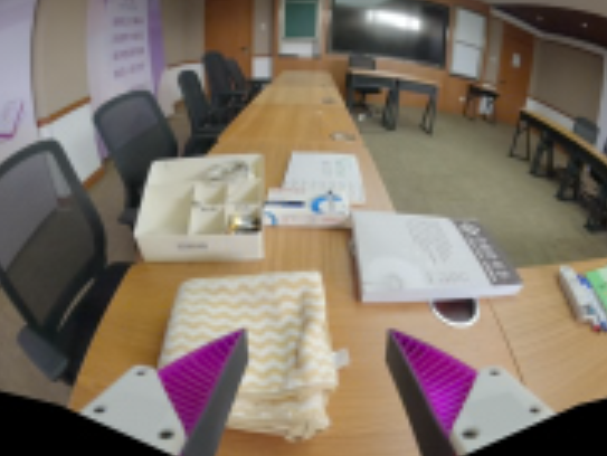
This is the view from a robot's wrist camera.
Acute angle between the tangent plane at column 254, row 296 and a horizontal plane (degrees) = 17
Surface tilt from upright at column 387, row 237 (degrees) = 89
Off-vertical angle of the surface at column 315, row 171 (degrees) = 90
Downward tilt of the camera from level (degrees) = 36
